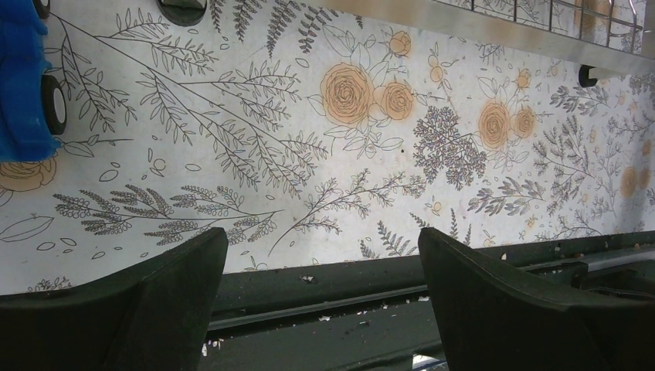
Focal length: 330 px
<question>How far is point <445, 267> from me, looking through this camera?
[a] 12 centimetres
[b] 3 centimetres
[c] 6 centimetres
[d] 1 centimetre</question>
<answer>[a]</answer>
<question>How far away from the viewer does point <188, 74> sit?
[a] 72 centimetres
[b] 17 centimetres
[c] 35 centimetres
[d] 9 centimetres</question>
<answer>[b]</answer>
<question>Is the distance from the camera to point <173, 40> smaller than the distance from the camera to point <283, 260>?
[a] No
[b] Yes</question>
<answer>[b]</answer>
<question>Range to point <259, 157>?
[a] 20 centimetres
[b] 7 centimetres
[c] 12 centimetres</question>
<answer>[a]</answer>
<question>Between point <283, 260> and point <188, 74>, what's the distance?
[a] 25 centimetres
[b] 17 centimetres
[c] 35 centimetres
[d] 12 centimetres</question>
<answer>[d]</answer>
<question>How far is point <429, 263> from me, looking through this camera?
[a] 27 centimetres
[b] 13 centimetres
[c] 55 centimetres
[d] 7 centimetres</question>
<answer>[b]</answer>
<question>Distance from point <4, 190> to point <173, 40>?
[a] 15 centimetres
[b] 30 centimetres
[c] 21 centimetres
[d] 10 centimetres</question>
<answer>[d]</answer>
